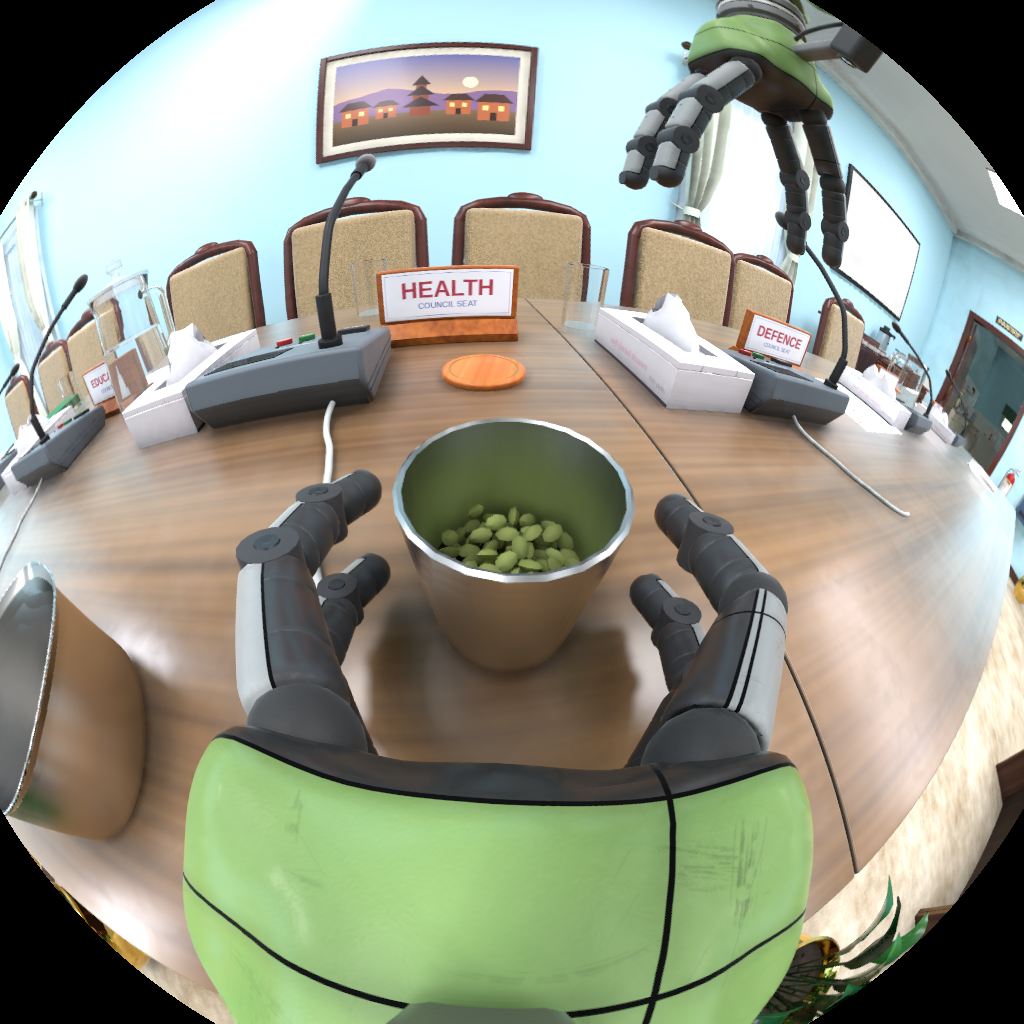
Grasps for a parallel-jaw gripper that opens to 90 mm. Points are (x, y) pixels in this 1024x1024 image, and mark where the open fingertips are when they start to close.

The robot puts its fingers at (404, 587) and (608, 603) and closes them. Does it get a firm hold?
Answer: Yes

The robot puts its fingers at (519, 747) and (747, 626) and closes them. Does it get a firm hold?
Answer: No

